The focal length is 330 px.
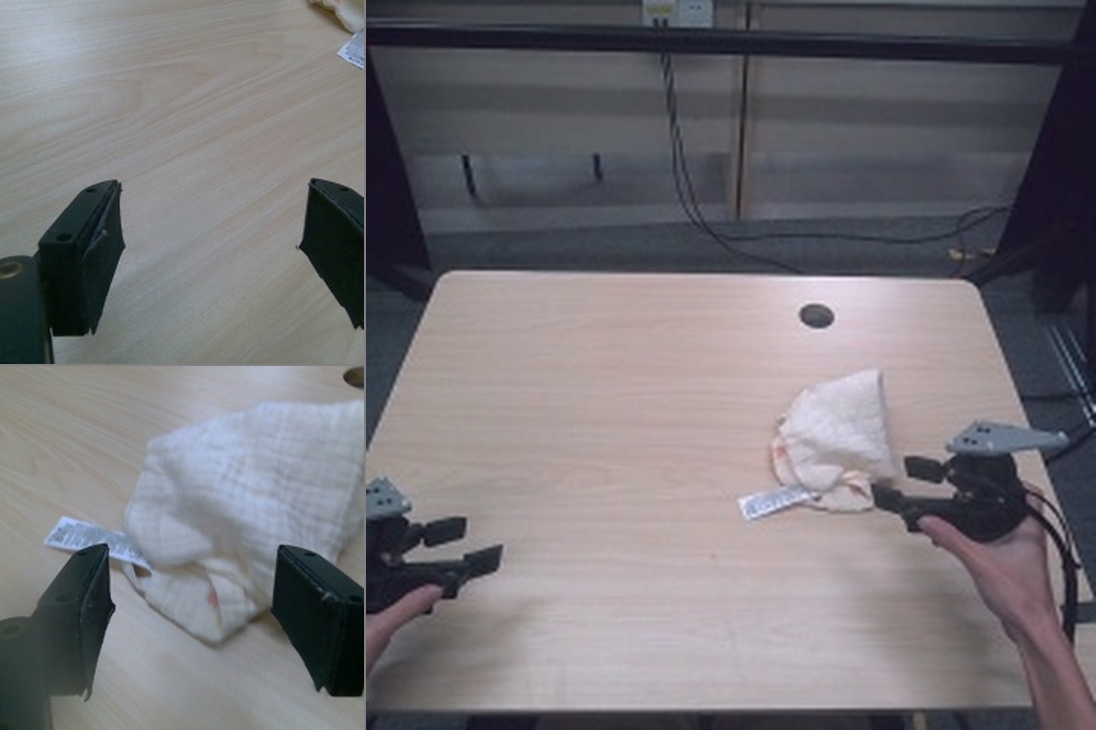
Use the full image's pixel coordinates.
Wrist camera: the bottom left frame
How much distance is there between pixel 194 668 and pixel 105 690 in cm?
4.8

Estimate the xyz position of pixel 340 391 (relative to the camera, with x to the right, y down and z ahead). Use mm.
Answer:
(148, -147, 315)

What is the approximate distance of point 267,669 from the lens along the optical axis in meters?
0.170

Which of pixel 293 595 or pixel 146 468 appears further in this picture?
pixel 146 468

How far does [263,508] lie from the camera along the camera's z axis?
6.95 inches

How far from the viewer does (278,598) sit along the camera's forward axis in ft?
0.337

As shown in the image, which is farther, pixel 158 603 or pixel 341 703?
pixel 158 603

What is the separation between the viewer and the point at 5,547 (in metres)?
0.234

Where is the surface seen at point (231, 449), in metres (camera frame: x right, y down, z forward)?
(0.029, -0.058, 0.197)

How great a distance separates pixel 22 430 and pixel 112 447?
109 millimetres

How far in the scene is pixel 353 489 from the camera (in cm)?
17.9

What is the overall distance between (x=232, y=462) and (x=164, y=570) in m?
0.075

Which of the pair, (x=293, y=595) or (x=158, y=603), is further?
(x=158, y=603)

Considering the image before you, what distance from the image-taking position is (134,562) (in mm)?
204

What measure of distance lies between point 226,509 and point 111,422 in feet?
0.653

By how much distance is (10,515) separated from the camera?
25.3 centimetres

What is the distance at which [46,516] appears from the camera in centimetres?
24.8
